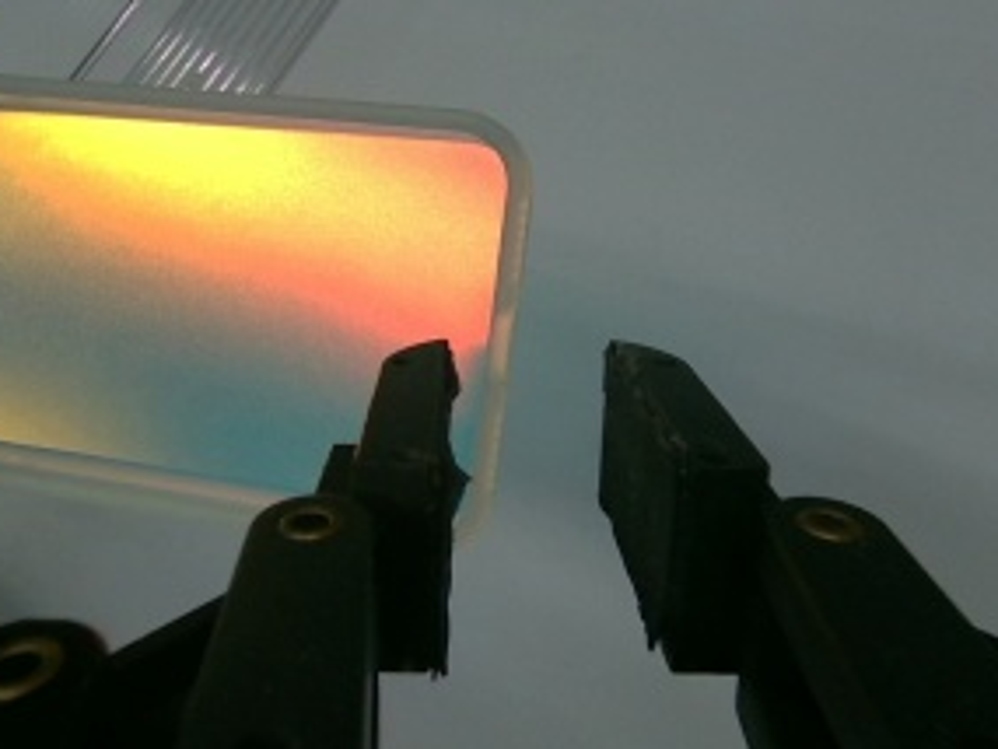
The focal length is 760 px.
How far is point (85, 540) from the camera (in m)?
0.268
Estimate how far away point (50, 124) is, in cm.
14.5
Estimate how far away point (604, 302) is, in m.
0.245
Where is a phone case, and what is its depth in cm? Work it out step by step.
Pixel: (148, 260)
Edges: (100, 493), (133, 88)
Size in the image = sqrt((133 - 100)^2 + (493 - 88)^2) = 406 px
True size ≈ 8.1 cm
Distance = focal length * true size / size in the image = 760 * 8.1 / 406 = 15.2 cm
